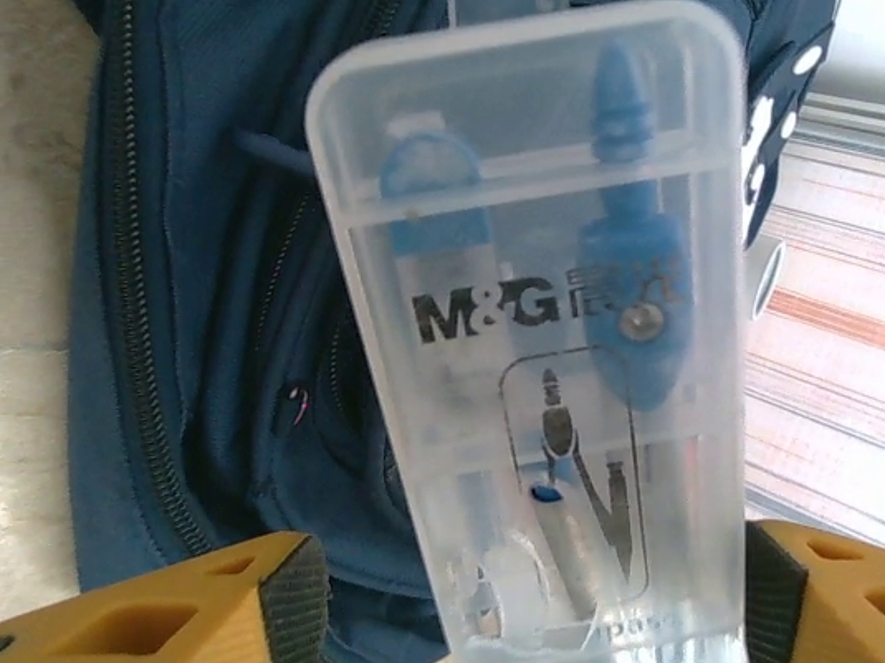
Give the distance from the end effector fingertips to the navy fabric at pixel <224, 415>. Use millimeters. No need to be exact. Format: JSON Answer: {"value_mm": 89}
